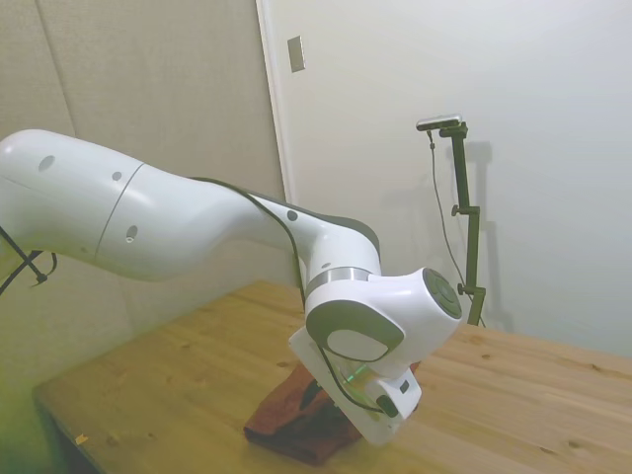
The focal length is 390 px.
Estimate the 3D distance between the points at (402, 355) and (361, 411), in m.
0.14
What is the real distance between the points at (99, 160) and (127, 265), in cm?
9.5
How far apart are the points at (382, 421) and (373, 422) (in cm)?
1.6
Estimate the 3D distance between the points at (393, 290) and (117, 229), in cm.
27.8
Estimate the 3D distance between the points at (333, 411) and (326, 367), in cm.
7.8
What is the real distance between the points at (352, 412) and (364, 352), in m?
0.17
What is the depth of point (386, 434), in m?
0.52
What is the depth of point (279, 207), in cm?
47.1
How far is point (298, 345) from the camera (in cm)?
58.3
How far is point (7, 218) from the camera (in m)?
0.31
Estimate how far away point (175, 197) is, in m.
0.36
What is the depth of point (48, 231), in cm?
32.7
